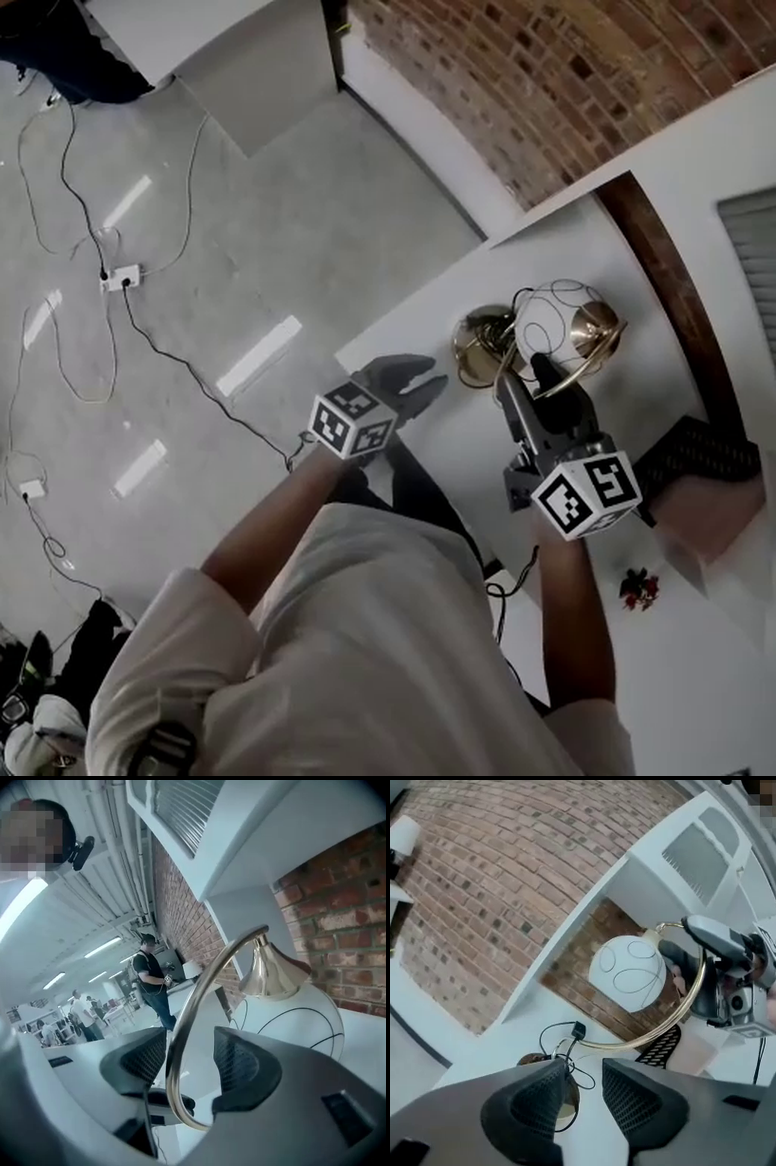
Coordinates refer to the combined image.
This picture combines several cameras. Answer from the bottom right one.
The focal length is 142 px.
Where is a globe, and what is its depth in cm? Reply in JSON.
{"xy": [627, 972], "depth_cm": 19.7}
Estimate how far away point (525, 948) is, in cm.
57.7
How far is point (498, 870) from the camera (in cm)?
47.1
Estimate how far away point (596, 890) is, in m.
0.27
